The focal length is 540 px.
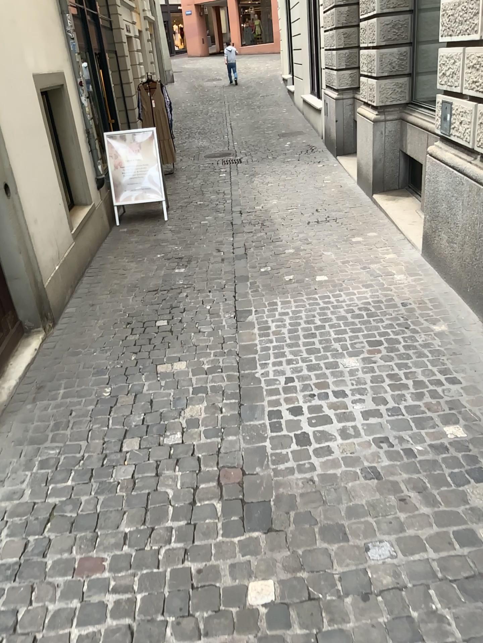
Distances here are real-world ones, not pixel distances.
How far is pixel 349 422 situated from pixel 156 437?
0.97 m

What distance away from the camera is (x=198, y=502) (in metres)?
2.26

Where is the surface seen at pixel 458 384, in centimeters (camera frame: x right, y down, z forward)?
(115, 37, 284)

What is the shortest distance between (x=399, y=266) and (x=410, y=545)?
2.96 m

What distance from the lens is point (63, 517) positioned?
2.22m

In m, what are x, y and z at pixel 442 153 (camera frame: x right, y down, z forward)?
(1.46, -1.16, 3.86)

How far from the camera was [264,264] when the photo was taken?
16.0 feet

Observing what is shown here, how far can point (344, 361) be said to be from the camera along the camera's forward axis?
3197mm

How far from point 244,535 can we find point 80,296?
10.0ft

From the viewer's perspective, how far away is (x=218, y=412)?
2854 millimetres

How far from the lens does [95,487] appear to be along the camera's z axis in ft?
7.82

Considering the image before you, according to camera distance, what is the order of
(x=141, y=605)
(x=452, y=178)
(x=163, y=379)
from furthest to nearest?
(x=452, y=178) > (x=163, y=379) > (x=141, y=605)

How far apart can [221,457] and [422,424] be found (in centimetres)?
98

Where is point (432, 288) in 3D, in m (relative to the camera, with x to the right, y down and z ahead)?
(1.45, -0.19, 4.05)

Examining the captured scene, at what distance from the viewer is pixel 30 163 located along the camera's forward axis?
4.06 meters

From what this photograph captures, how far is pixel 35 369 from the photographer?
3445 mm

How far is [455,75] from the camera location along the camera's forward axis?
357 centimetres

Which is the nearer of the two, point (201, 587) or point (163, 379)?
point (201, 587)

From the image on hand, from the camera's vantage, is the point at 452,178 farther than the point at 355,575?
Yes

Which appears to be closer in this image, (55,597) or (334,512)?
(55,597)

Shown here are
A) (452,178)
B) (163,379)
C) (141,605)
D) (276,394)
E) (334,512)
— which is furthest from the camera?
(452,178)

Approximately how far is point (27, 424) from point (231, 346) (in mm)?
1320

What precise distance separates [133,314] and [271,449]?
2008 mm
